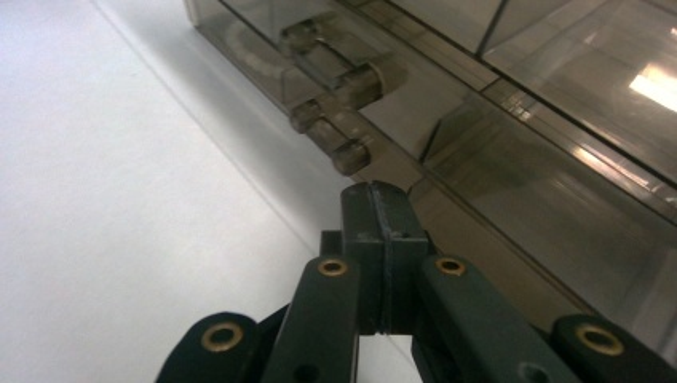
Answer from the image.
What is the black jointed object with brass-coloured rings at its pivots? A gripper
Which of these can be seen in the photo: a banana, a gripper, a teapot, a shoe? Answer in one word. Gripper
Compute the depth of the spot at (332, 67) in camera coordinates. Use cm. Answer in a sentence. Along the camera's viewing axis, the spot at (332, 67) is 9.9 cm out.
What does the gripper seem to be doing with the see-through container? Reaching for its handle
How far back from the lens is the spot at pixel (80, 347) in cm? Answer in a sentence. The z-distance from the camera to the spot at pixel (80, 347) is 10.0 cm.
